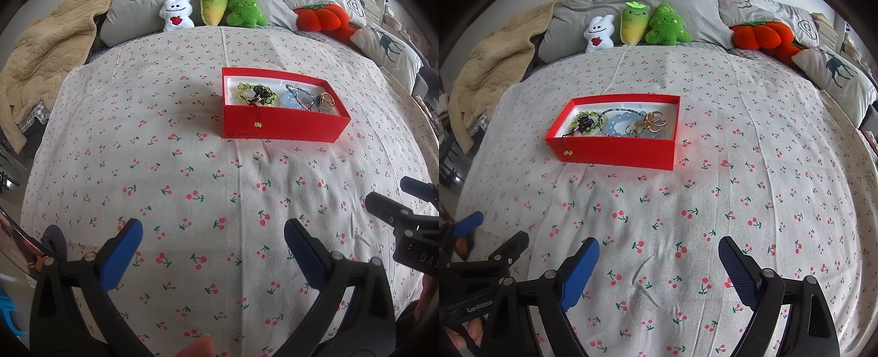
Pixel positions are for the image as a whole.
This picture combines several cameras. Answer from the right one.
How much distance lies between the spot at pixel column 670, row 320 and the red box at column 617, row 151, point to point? 19.5 cm.
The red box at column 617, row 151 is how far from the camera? 19.6 cm.
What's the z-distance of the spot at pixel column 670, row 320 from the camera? 12.7 cm.
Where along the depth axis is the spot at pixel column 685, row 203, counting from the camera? 19.0 cm.
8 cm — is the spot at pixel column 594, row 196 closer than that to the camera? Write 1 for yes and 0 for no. 0
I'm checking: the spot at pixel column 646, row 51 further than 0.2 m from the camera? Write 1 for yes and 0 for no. 1
